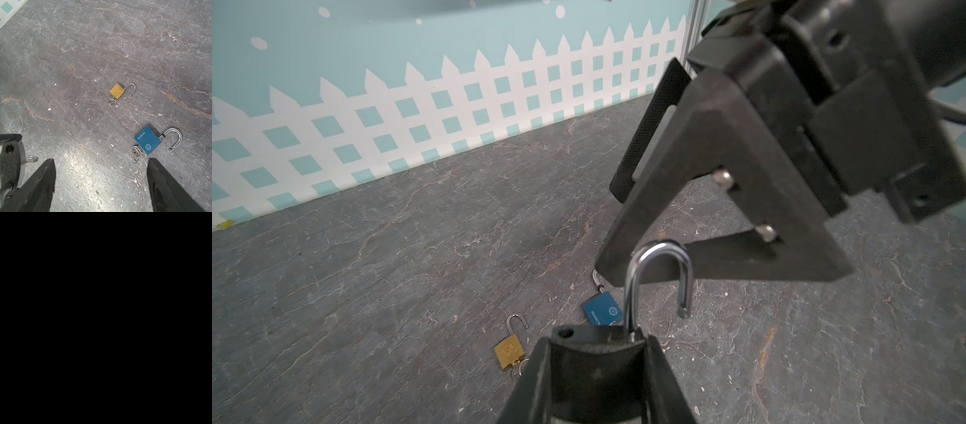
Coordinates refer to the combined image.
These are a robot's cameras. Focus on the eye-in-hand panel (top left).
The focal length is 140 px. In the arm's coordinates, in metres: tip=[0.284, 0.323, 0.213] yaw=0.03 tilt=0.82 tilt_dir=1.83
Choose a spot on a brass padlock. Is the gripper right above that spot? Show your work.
Brass padlock: pixel (117, 91)
Spot straight below the gripper: (124, 148)
Offset right in the picture ≈ -0.007 m
Offset up in the picture ≈ 0.109 m
Picture right, in the arm's axes = (cos(yaw), sin(yaw)) = (cos(0.03), sin(0.03)) = (1.000, 0.030)
Picture up, in the arm's axes = (-sin(yaw), cos(yaw)) = (-0.030, 1.000)
Move = offset right × picture right + offset up × picture up = -0.007 × (1.000, 0.030) + 0.109 × (-0.030, 1.000) = (-0.010, 0.109) m
Target = tip + move = (0.284, 0.323) + (-0.010, 0.109) = (0.274, 0.432) m
Distance to move = √((-0.010)² + 0.109²) = 0.109 m
Lined up (within 0.02 m)? 0.109 ≥ 0.02, so no
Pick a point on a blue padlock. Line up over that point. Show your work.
Blue padlock: pixel (147, 140)
Spot straight below the gripper: (124, 148)
Offset right in the picture ≈ 0.046 m
Offset up in the picture ≈ 0.015 m
Picture right, in the arm's axes = (cos(yaw), sin(yaw)) = (cos(0.03), sin(0.03)) = (1.000, 0.030)
Picture up, in the arm's axes = (-sin(yaw), cos(yaw)) = (-0.030, 1.000)
Move = offset right × picture right + offset up × picture up = 0.046 × (1.000, 0.030) + 0.015 × (-0.030, 1.000) = (0.046, 0.016) m
Target = tip + move = (0.284, 0.323) + (0.046, 0.016) = (0.330, 0.339) m
Distance to move = √(0.046² + 0.016²) = 0.049 m
Lined up already (within 0.02 m)? 0.049 ≥ 0.02, so no
